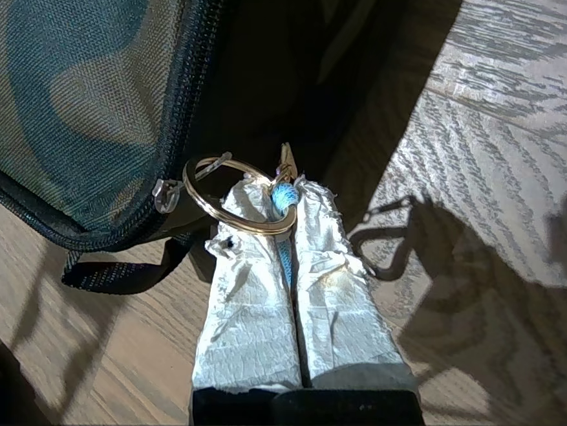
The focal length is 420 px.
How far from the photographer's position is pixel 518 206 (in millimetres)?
232

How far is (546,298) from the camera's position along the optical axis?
22.8cm

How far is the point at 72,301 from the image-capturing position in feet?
1.299

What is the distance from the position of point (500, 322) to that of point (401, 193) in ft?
0.289

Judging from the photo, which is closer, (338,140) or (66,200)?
(66,200)

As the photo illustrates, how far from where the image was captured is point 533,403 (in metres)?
0.234

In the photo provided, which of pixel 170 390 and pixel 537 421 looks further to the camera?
pixel 170 390

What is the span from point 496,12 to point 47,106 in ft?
0.741

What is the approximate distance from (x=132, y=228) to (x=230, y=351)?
0.255ft

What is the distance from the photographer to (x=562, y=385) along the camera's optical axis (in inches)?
8.97

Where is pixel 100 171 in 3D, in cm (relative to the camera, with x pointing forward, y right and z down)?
(14.3, -6.5, -1.5)

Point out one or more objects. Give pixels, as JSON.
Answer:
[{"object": "gold ring", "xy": [235, 210]}]

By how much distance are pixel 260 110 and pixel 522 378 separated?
203 mm

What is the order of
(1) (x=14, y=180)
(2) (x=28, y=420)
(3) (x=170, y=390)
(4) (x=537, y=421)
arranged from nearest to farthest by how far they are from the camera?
(1) (x=14, y=180)
(4) (x=537, y=421)
(3) (x=170, y=390)
(2) (x=28, y=420)

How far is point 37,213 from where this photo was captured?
0.160 metres

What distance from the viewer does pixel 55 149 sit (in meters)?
0.150

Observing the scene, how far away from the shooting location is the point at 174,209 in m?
0.137

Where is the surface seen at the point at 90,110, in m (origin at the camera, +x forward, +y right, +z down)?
(0.140, -0.067, -0.036)
